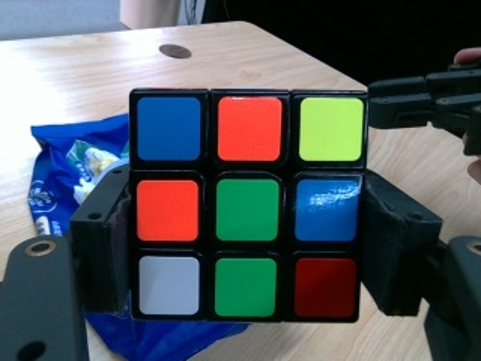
Measured side to side, is the puzzle cube larger than 4 cm? Reply YES or NO.
YES
